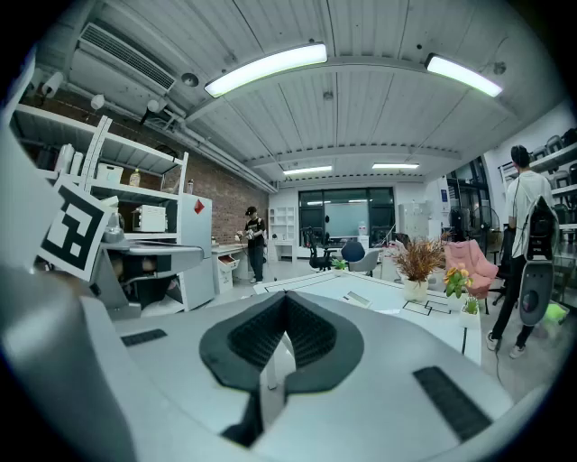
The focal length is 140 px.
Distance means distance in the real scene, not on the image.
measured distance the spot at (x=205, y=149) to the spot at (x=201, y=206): 1151 millimetres
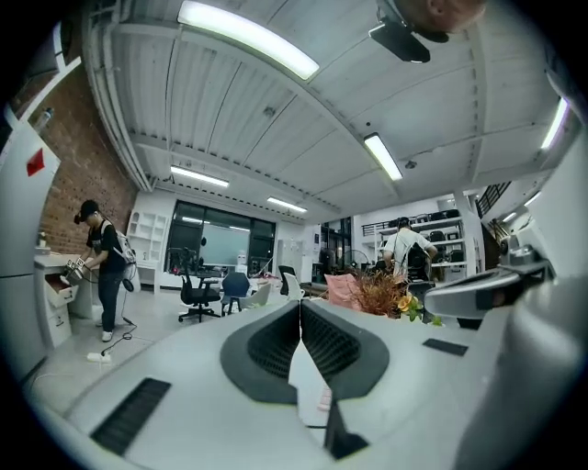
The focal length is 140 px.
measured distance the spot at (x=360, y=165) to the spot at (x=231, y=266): 4242 millimetres
